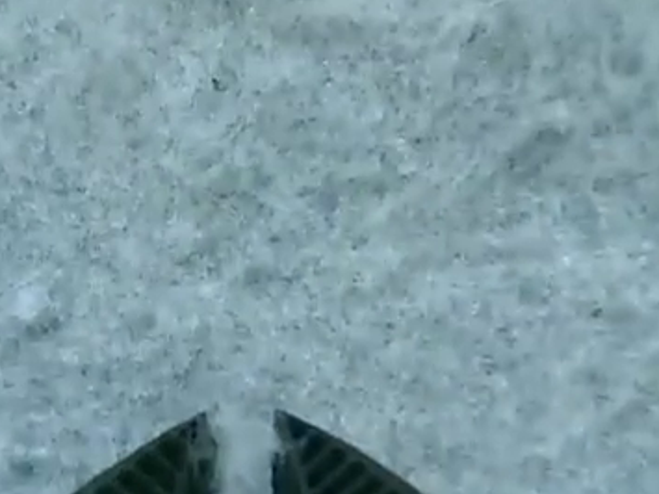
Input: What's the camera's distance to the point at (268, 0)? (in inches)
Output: The camera is 5.5 inches from the point at (268, 0).
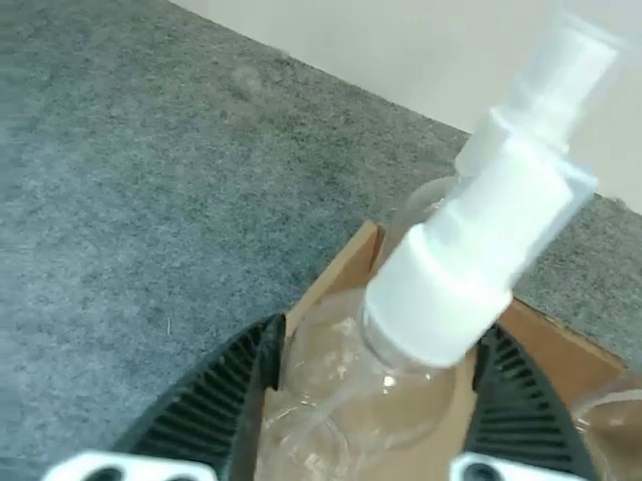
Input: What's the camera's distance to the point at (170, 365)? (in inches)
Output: The camera is 7.3 inches from the point at (170, 365).
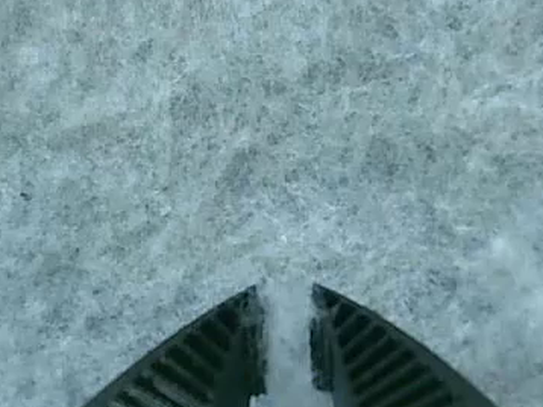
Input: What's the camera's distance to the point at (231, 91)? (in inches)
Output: The camera is 5.6 inches from the point at (231, 91).
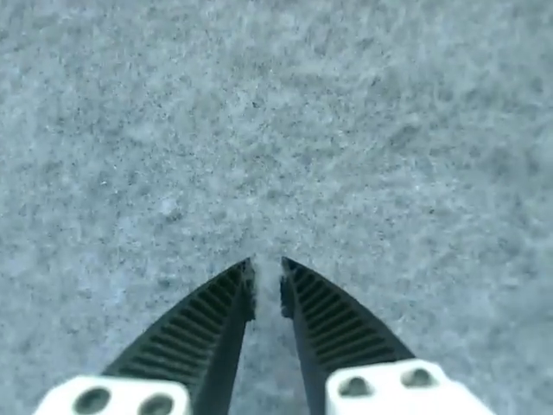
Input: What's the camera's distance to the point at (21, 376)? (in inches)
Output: The camera is 6.5 inches from the point at (21, 376).
